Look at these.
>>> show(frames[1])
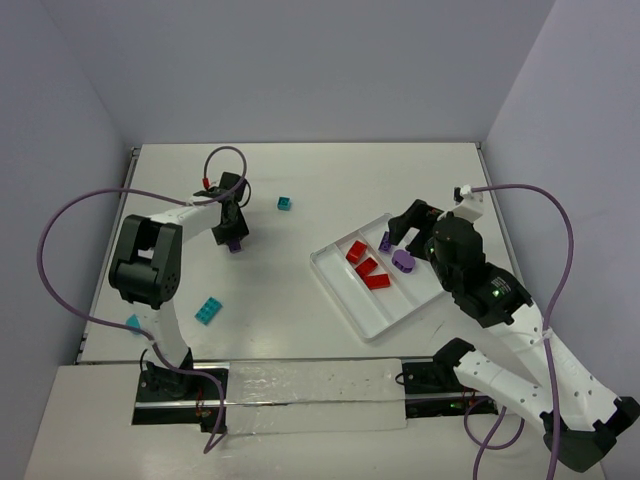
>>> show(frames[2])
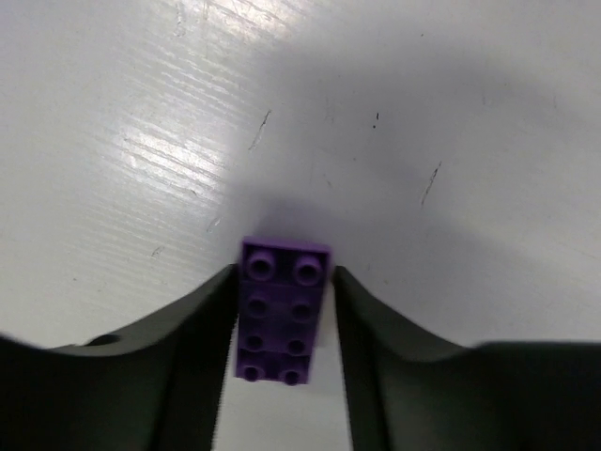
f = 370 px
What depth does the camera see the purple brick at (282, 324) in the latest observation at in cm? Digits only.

13.7

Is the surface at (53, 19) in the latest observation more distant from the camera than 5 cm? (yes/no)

Yes

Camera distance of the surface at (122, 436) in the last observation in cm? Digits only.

6.1

